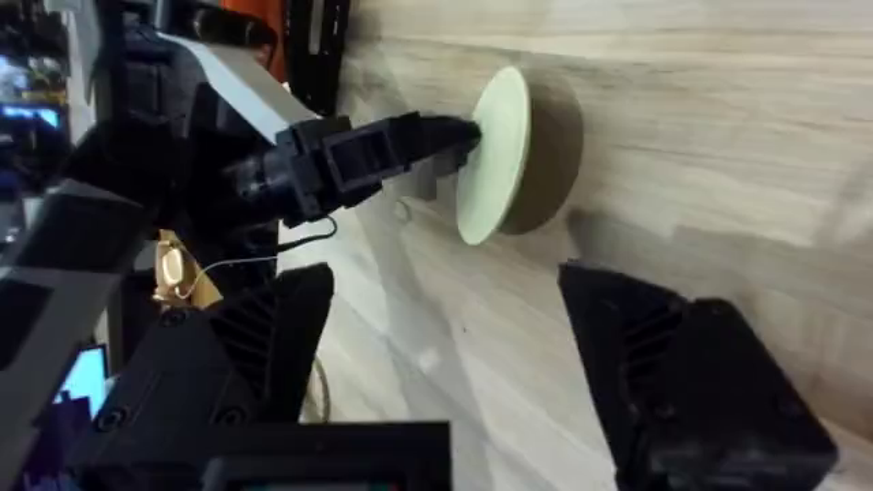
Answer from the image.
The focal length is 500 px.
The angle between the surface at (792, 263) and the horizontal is 0 deg.
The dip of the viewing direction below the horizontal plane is 39 deg.
